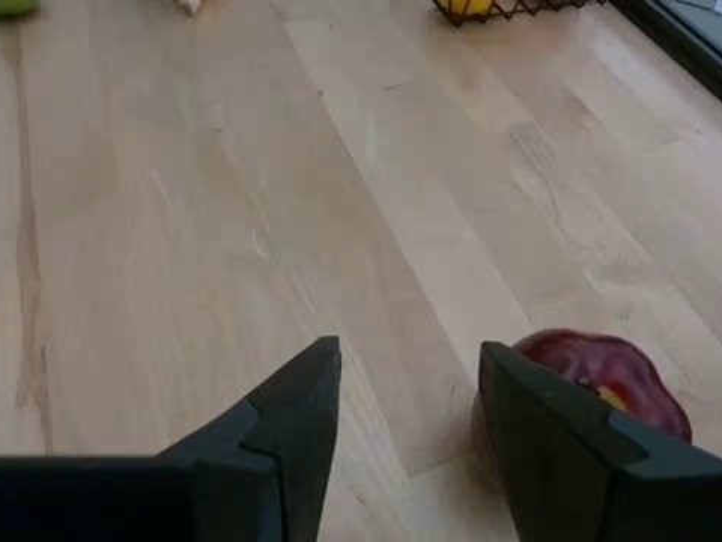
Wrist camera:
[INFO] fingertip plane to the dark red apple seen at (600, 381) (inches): 1.7
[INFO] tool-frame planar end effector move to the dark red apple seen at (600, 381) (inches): right by 2.6 / down by 1.4
